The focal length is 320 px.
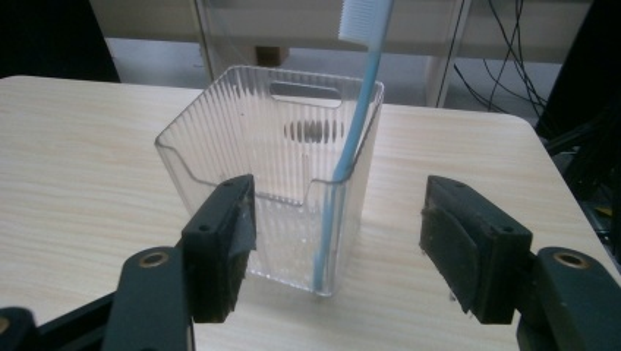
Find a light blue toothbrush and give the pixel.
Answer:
(352, 138)

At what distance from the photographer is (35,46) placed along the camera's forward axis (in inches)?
47.08

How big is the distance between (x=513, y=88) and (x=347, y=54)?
1.116 meters

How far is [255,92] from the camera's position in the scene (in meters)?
0.228

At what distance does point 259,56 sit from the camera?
2.135 meters

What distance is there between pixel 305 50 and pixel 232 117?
2395mm

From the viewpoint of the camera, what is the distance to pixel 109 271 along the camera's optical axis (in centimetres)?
23.3

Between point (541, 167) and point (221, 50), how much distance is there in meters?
1.674

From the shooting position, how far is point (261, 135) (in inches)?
9.77

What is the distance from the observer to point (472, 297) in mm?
75

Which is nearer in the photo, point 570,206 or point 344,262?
point 344,262

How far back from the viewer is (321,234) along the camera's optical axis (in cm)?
16.8

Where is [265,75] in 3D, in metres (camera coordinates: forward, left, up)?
(0.219, 0.030, 0.070)

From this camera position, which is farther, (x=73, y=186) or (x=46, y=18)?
(x=46, y=18)

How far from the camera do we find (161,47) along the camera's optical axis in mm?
2558

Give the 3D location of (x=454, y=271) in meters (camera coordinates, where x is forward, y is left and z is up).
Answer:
(0.083, -0.038, -0.025)

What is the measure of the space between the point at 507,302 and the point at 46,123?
51.2 cm

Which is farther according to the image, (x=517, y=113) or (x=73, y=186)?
(x=517, y=113)
